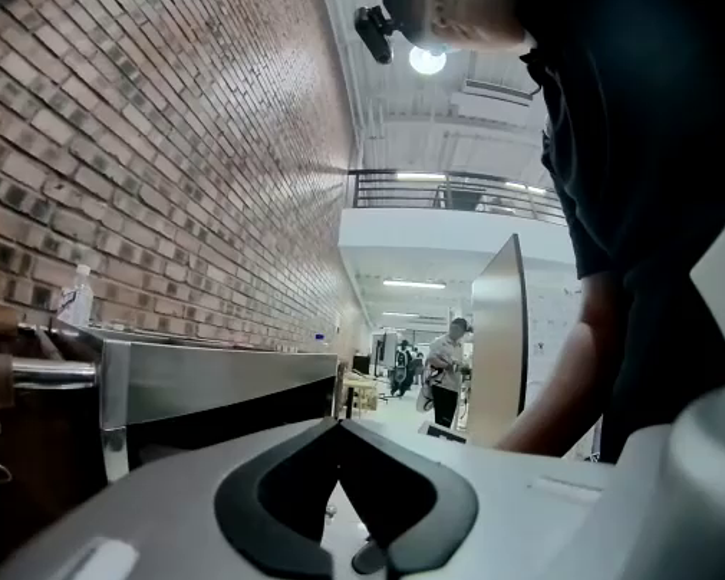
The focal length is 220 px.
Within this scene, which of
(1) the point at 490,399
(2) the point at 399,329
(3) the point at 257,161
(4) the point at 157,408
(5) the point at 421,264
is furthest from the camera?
(2) the point at 399,329

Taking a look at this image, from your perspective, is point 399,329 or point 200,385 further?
point 399,329

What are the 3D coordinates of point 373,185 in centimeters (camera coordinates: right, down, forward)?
(20.7, -170.5, 343.9)

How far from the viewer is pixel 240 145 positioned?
33.97 inches

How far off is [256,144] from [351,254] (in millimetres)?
2310

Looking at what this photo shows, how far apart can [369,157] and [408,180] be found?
62.82 inches

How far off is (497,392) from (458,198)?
2.95 meters

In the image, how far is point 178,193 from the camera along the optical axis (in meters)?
0.57

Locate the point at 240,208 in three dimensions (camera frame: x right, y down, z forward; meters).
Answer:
(-0.571, -0.404, 0.922)

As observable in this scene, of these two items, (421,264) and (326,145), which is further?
(421,264)

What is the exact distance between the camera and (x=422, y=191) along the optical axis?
3355 millimetres

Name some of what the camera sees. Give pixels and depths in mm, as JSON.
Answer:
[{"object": "brick wall", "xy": [164, 167], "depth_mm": 492}]

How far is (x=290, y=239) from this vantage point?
1.50 meters

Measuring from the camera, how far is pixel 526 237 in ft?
8.95

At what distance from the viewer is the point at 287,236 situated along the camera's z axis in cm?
145.0

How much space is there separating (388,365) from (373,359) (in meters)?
0.40

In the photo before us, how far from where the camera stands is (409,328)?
5.30 m

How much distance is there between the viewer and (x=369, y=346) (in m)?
5.50
